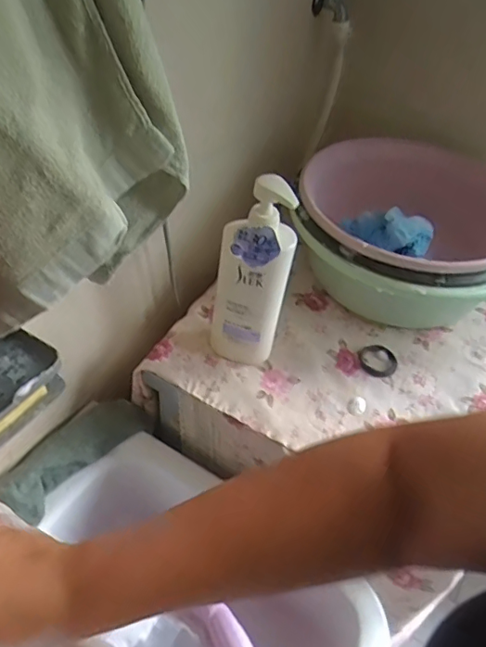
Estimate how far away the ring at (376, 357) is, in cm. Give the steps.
Opposite edges: (358, 360), (397, 360)
Actual size ≈ 5.5 cm
Size in the image = 397 - 358 = 39 px
Focal length ≈ 520 px
Depth = focal length × actual size / size in the image = 520 × 5.5 / 39 = 73.3 cm
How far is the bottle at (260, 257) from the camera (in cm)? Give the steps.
Opposite edges: (275, 174), (230, 360)
Actual size ≈ 23.6 cm
Size in the image = √((275 - 230)² + (360 - 174)²) = 191 px
Depth = focal length × actual size / size in the image = 520 × 23.6 / 191 = 64.3 cm
